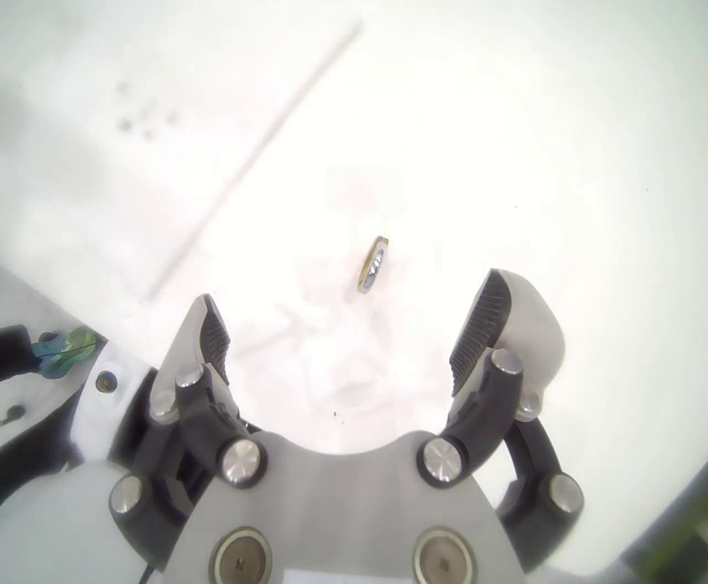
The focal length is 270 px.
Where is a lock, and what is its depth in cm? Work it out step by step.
Location: (373, 264)
Endpoints: (361, 293), (383, 237)
Size in the image = sqrt((383 - 361)^2 + (293 - 237)^2) = 60 px
Actual size: about 5.1 cm
Depth = focal length * actual size / size in the image = 270 * 5.1 / 60 = 22.9 cm
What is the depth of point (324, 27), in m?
0.202
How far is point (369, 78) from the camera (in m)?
0.206
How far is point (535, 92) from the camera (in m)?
0.199
